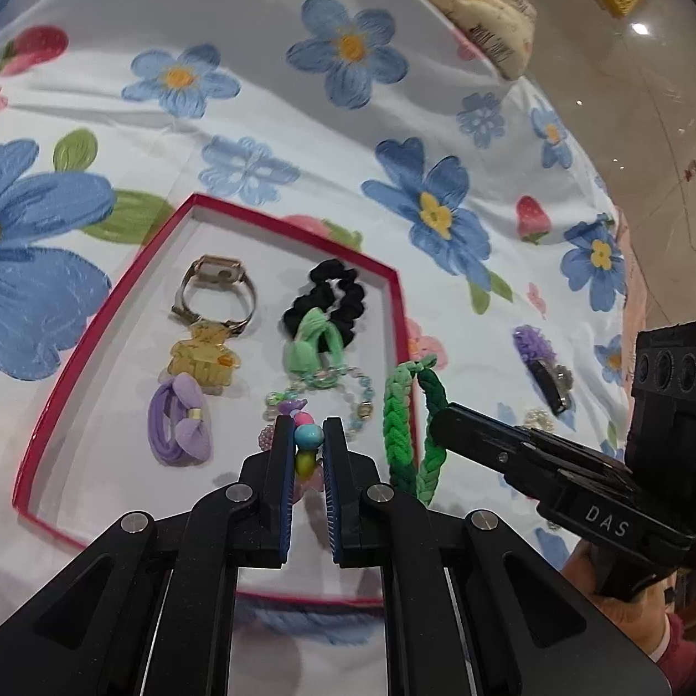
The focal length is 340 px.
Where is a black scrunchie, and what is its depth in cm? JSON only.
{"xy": [321, 297], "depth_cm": 27.1}
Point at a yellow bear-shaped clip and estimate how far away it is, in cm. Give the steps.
Location: (204, 357)
Edges: (178, 341), (239, 366)
Size in the image = √((239 - 178)² + (366 - 341)²) = 66 px
Actual size ≈ 3.9 cm
Distance = focal length × actual size / size in the image = 340 × 3.9 / 66 = 20.1 cm
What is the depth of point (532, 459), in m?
0.12
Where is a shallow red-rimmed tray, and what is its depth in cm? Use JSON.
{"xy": [75, 482], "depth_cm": 13.4}
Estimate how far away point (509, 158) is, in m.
0.50
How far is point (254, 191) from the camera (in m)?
0.34
